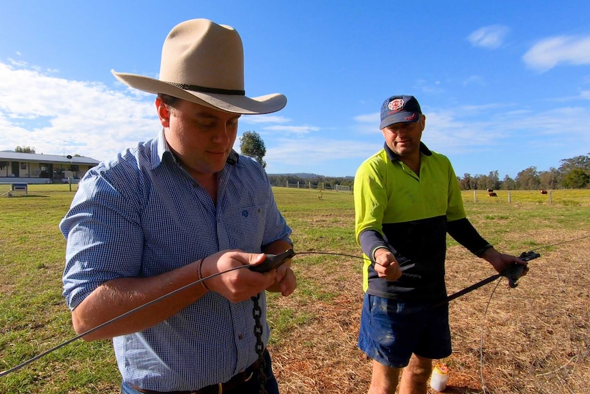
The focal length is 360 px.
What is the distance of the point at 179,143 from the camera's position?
1497 mm

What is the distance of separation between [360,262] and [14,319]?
19.6ft

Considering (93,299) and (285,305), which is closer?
(93,299)

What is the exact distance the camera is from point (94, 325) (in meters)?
1.22

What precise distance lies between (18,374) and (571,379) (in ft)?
17.1

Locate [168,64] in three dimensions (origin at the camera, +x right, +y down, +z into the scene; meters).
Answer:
(-0.52, -0.55, 1.48)

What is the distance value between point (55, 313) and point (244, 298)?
4.86 meters

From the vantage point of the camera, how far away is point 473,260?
812cm

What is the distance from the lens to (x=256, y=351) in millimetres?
1634

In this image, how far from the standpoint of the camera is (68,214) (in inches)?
51.1

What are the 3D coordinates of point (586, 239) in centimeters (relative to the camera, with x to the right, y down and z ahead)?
(880, 128, 1080)

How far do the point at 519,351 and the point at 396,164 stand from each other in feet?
9.37

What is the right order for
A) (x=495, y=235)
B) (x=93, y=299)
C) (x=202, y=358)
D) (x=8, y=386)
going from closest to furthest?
1. (x=93, y=299)
2. (x=202, y=358)
3. (x=8, y=386)
4. (x=495, y=235)

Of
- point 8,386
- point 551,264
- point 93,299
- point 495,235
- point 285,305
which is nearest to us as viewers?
point 93,299

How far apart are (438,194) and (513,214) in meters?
18.0

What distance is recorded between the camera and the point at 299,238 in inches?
415

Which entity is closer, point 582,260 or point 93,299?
point 93,299

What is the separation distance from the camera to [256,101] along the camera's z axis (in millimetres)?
1646

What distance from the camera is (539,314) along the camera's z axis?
4.89 metres

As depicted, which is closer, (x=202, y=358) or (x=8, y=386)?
(x=202, y=358)

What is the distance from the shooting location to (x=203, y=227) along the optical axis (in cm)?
153

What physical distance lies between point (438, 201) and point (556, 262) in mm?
7081

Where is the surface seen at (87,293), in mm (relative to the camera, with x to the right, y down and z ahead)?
(-693, 323, 1199)
